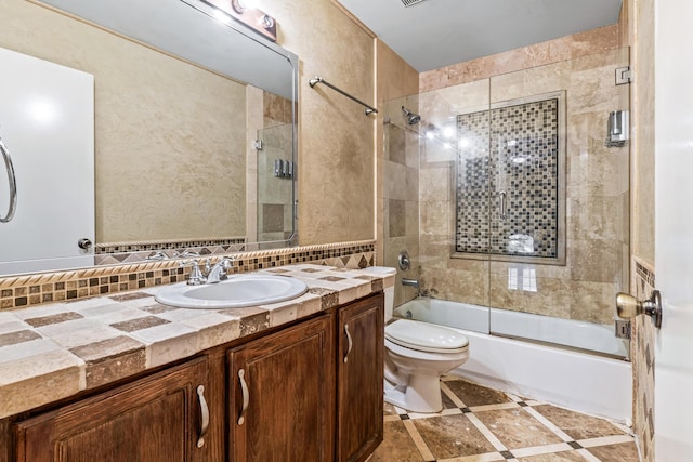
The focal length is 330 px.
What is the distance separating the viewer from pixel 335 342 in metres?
1.17

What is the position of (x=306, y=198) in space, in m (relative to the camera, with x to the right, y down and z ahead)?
(-0.22, -0.18, 1.88)

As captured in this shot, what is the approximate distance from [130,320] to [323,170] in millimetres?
1387

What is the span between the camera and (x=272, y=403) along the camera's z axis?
0.94 m

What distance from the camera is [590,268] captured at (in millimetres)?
2320

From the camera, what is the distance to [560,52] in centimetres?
249

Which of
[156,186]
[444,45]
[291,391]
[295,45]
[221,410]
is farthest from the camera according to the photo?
[444,45]

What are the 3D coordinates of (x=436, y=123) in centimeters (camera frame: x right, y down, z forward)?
(77, -91, 284)

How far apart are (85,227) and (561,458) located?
7.11ft

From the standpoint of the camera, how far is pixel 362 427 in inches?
52.1

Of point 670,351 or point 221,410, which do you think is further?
point 221,410

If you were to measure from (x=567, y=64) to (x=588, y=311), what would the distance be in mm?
1740

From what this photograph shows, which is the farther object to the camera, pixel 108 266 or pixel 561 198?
pixel 561 198

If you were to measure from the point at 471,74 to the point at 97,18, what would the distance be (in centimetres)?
261

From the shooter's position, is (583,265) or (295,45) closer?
(295,45)

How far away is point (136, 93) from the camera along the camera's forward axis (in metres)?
1.18

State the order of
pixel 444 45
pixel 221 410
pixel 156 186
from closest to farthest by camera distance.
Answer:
pixel 221 410
pixel 156 186
pixel 444 45

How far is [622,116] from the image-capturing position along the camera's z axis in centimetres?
207

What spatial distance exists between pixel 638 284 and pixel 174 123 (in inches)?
81.8

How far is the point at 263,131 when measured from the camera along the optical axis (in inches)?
64.4

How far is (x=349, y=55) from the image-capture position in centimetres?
219

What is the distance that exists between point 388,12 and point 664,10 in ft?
5.98

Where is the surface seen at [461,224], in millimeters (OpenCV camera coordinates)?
(969, -55, 2805)
